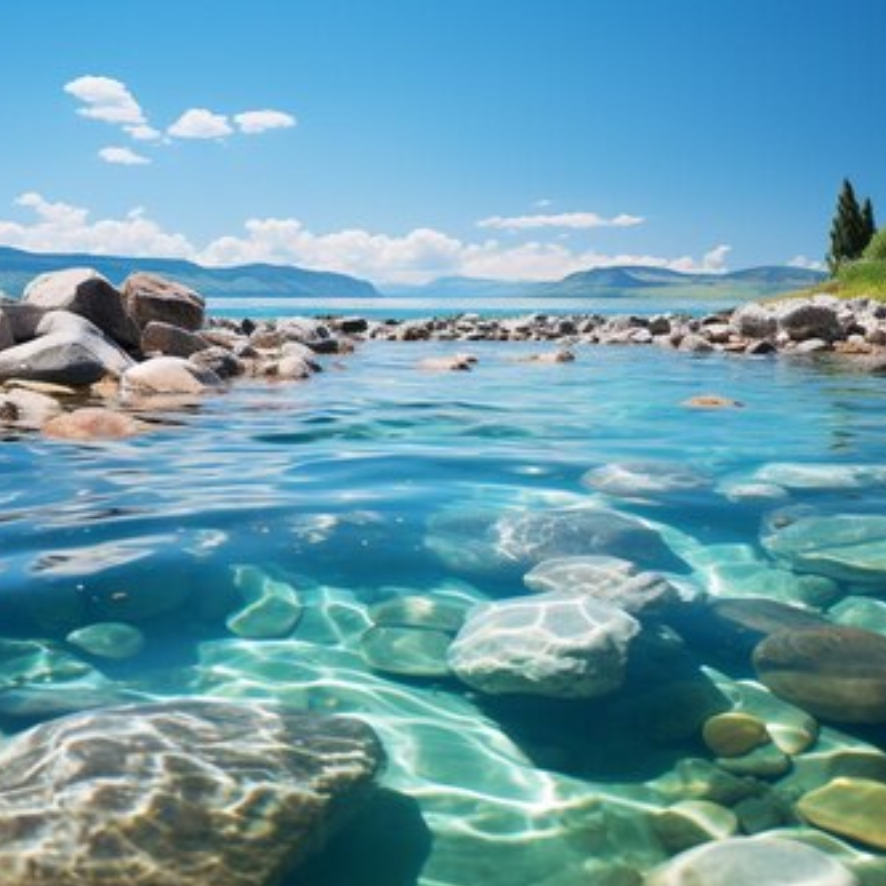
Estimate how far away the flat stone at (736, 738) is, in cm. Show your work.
Edges: (701, 735), (770, 735)
True span ≈ 18.4 cm
Apparent span = 770 - 701 = 69 px
Focal length ≈ 950 px
Distance from the camera = focal length * true span / apparent span = 950 * 18.4 / 69 = 253.3 cm
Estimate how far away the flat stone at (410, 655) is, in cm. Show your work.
Edges: (358, 648), (447, 651)
True span ≈ 28.2 cm
Apparent span = sqrt((447 - 358)^2 + (651 - 648)^2) = 89 px
Distance from the camera = focal length * true span / apparent span = 950 * 28.2 / 89 = 301.0 cm
